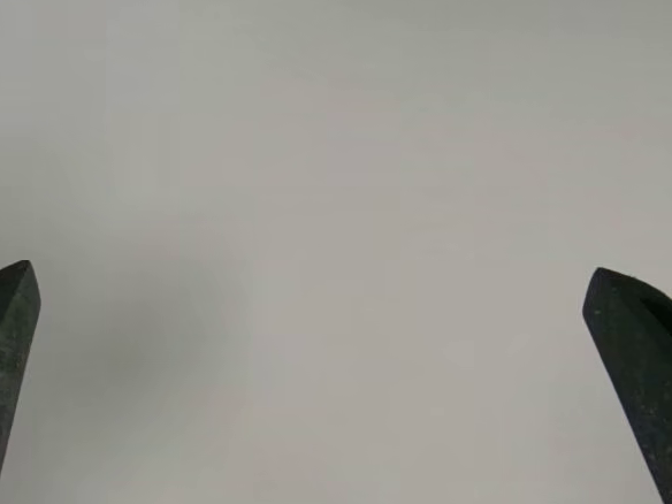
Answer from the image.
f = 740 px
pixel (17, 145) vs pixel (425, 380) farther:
Pixel (17, 145)
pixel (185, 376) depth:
0.38 m
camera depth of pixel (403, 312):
0.38 m
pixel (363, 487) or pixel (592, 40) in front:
Pixel (363, 487)
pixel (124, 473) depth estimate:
0.36 m
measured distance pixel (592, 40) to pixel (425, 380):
0.20 m
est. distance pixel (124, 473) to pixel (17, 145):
0.20 m
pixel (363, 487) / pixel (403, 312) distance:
0.09 m
